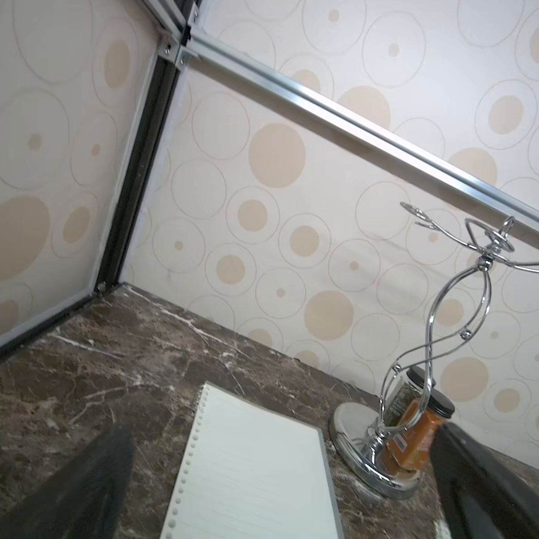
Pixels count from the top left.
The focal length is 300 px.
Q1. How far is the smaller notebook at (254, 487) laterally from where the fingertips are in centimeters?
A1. 2.7 cm left

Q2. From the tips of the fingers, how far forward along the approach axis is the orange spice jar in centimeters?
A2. 21.2 cm

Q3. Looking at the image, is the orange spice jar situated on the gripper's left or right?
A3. right

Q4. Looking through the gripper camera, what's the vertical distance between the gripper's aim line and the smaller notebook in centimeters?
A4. 25.4 cm down

